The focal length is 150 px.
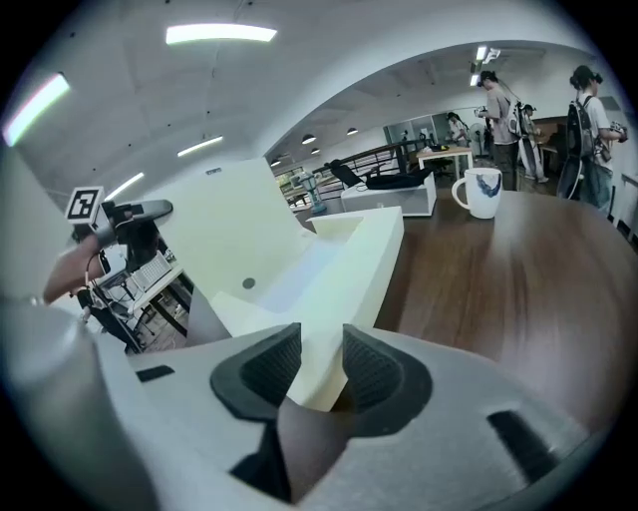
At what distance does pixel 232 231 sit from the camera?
0.257m

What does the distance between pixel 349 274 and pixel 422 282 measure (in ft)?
0.371

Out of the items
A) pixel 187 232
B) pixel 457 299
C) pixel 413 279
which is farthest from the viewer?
pixel 187 232

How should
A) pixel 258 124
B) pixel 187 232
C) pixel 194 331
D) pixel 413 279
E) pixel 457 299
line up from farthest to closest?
pixel 258 124
pixel 194 331
pixel 187 232
pixel 413 279
pixel 457 299

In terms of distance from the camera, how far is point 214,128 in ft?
10.200

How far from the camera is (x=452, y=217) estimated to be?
10.34 inches

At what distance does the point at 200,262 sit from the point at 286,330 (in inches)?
8.72

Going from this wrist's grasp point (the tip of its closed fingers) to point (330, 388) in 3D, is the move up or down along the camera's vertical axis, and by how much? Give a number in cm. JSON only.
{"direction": "down", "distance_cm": 5.8}

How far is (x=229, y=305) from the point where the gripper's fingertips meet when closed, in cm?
11.4

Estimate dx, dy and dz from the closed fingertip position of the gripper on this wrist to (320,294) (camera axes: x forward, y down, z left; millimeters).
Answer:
(28, -13, -7)

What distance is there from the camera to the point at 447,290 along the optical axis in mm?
148

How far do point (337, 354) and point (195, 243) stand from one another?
10.67 inches

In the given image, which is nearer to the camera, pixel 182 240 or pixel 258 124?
pixel 182 240

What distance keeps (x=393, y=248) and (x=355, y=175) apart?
227.2 centimetres

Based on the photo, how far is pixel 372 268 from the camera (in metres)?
0.140

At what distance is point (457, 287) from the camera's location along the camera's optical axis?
14.4cm

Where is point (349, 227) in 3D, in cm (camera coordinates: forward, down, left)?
(26.7, -4.3, -5.2)

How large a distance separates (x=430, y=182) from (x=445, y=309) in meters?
0.305

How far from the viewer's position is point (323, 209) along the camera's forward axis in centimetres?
67.5

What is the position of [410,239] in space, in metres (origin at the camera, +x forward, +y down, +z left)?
(0.260, -0.023, -0.169)

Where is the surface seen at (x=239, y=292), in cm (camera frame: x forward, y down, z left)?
(24.6, 7.5, 14.5)

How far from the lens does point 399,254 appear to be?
0.783 ft

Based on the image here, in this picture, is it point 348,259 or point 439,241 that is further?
point 439,241

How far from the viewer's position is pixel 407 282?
186mm

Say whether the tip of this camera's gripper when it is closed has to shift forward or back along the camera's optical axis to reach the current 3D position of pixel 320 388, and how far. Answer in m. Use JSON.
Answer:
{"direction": "back", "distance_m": 0.020}

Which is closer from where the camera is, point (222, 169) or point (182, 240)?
point (182, 240)

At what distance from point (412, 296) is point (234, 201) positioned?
0.337 metres
